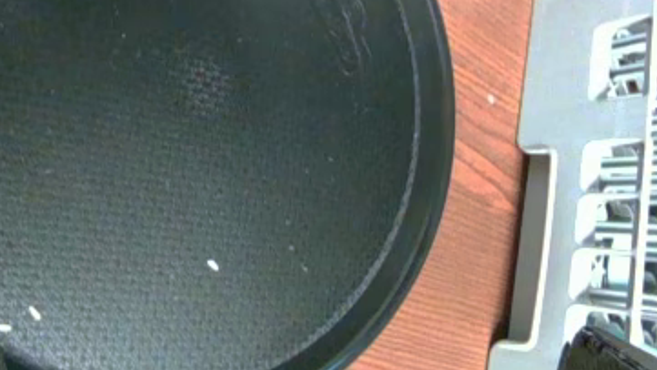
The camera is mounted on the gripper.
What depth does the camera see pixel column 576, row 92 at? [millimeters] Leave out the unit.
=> 471
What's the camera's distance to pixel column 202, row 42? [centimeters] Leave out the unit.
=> 31.9
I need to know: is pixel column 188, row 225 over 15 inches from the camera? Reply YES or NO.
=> NO
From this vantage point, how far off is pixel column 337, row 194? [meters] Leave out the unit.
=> 0.374
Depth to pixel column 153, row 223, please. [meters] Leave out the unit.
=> 0.301
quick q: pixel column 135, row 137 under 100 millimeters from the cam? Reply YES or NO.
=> NO
